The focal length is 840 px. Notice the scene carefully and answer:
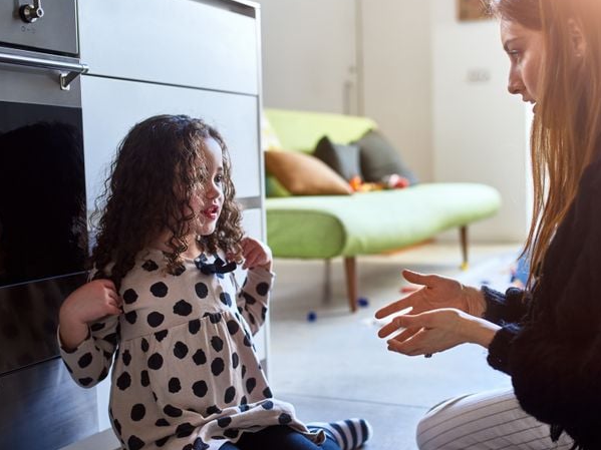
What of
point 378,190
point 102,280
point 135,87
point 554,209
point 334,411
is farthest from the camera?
point 378,190

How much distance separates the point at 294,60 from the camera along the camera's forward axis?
6144mm

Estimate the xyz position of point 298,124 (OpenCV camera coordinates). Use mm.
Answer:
(-9, -519, 4342)

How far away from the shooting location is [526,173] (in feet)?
17.7

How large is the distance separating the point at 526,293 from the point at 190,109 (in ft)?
2.93

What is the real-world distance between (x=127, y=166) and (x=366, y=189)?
2962mm

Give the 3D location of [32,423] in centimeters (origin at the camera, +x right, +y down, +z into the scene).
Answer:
(-46, 35, 148)

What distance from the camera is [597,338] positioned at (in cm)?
91

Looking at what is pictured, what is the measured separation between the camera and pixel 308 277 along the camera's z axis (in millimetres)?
4342

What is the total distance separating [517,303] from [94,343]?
0.70 metres

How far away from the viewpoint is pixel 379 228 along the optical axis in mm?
3327

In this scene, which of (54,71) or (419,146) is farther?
(419,146)

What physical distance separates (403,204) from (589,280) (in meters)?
2.78

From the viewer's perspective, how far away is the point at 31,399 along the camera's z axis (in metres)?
1.47

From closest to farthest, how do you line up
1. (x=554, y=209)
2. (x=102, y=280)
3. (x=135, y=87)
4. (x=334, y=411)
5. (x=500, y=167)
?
1. (x=554, y=209)
2. (x=102, y=280)
3. (x=135, y=87)
4. (x=334, y=411)
5. (x=500, y=167)

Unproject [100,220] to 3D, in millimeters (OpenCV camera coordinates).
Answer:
(-345, -7, 1474)

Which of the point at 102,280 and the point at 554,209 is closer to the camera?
the point at 554,209

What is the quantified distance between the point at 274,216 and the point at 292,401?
1.25 m

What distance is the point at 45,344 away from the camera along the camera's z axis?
149 centimetres

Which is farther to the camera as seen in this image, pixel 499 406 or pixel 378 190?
pixel 378 190

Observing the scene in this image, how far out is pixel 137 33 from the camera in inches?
66.4

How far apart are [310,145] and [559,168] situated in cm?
333

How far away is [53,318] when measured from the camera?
1.51m
